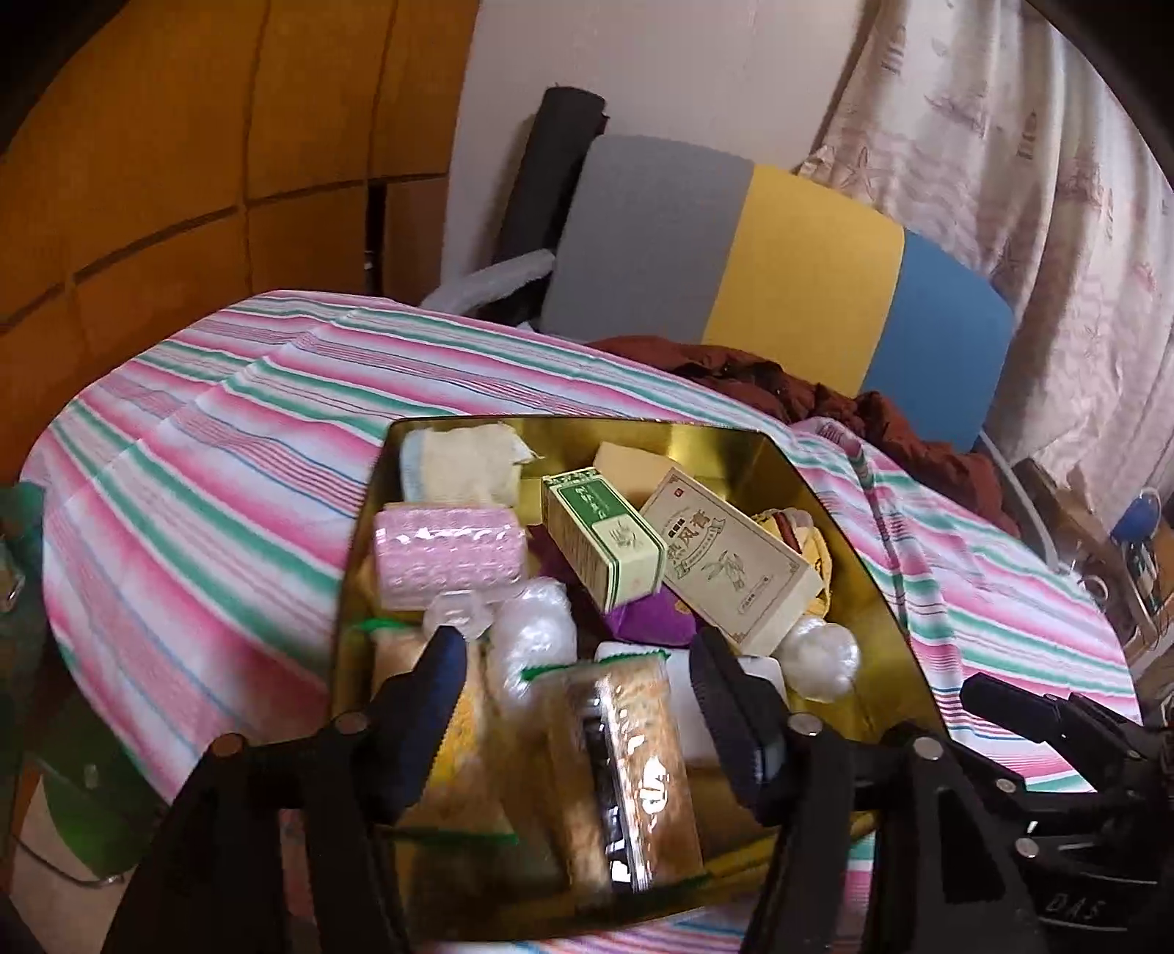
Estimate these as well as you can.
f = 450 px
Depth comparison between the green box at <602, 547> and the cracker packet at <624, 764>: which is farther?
green box

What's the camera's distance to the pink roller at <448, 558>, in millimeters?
181

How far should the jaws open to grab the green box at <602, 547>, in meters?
0.040

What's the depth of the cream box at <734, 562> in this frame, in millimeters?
201

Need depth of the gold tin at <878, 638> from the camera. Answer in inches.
8.4

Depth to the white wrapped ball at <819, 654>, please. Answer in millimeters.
199

